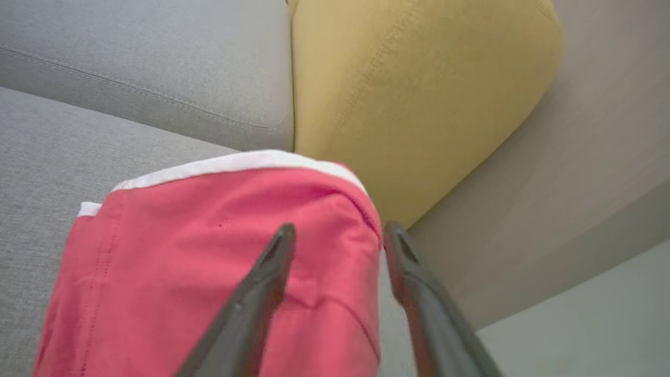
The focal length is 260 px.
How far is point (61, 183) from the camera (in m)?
0.181
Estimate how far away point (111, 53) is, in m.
0.346
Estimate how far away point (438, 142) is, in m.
0.409
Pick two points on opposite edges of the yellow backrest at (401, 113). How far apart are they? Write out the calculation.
Physical size ≈ 40.6 cm
Edge pixels: (294, 113), (529, 113)
Apparent size = 529 - 294 = 235 px
